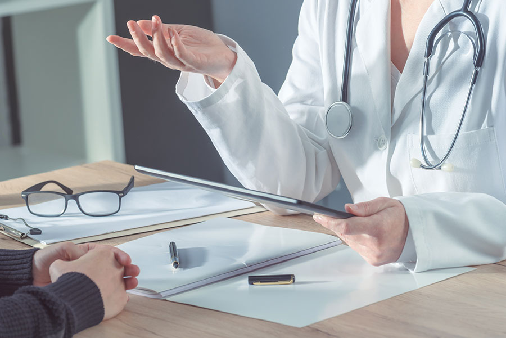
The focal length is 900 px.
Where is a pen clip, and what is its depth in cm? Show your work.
Position in the image: (275, 282)
Opposite edges: (252, 283), (294, 280)
Span in the image = sqrt((294 - 252)^2 + (283 - 280)^2) = 42 px
True span: about 4.7 cm
Depth = focal length * true span / span in the image = 900 * 4.7 / 42 = 100.7 cm
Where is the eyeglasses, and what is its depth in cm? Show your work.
Position in the image: (81, 198)
Opposite edges: (25, 201), (129, 190)
Span in the image = sqrt((129 - 25)^2 + (201 - 190)^2) = 105 px
True span: about 15.7 cm
Depth = focal length * true span / span in the image = 900 * 15.7 / 105 = 134.6 cm
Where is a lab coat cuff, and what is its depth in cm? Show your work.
Position in the image: (203, 90)
Opposite edges: (183, 102), (247, 56)
Span in the image = sqrt((247 - 183)^2 + (102 - 56)^2) = 79 px
True span: about 10.8 cm
Depth = focal length * true span / span in the image = 900 * 10.8 / 79 = 123.0 cm
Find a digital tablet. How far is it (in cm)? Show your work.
Position in the image: (246, 194)
Opposite edges: (135, 167), (351, 216)
Span in the image = sqrt((351 - 135)^2 + (216 - 167)^2) = 221 px
True span: about 23.5 cm
Depth = focal length * true span / span in the image = 900 * 23.5 / 221 = 95.7 cm
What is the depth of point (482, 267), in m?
1.060
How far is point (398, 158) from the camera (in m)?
1.258
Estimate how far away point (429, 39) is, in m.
1.197
